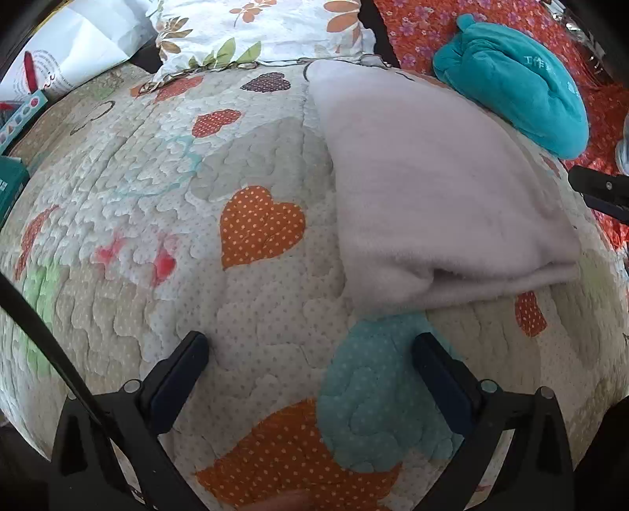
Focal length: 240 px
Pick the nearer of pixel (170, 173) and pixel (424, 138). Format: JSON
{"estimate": "pixel (424, 138)"}
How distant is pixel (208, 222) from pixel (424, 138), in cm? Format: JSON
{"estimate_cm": 14.2}
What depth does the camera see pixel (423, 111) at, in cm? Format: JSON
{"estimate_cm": 13.4}
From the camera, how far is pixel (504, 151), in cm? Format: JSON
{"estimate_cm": 13.5}
